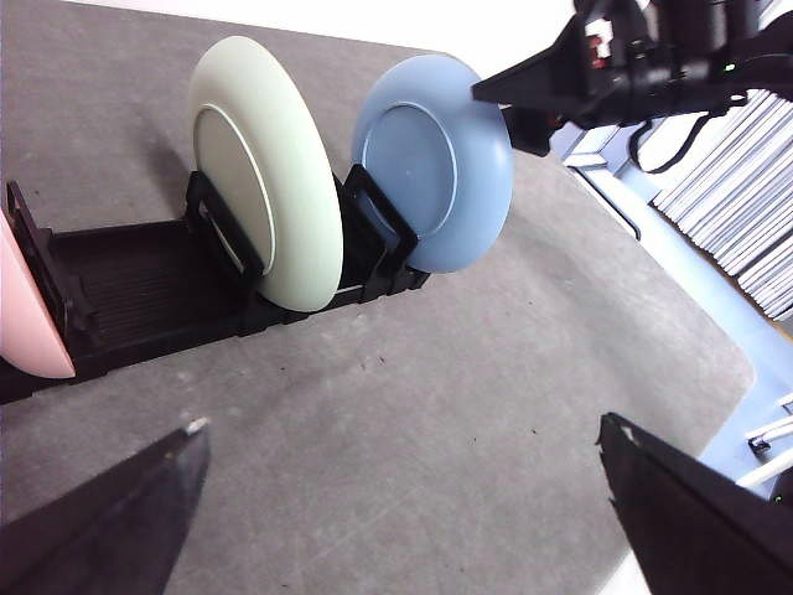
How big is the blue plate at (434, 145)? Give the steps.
True span ≈ 18.7 cm
Opposite edges: (392, 69), (487, 250)
Span in pixels = √((487 - 392)² + (250 - 69)²) = 204 px
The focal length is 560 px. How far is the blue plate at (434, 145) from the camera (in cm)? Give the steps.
Depth = focal length · true span / span in pixels = 560 · 18.7 / 204 = 51.3 cm
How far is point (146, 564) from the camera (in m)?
0.099
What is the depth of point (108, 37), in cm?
62.4
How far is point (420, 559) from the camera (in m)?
0.400
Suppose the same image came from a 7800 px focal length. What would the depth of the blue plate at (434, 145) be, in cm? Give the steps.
Depth = focal length · true span / span in pixels = 7800 · 18.7 / 204 = 715.0 cm
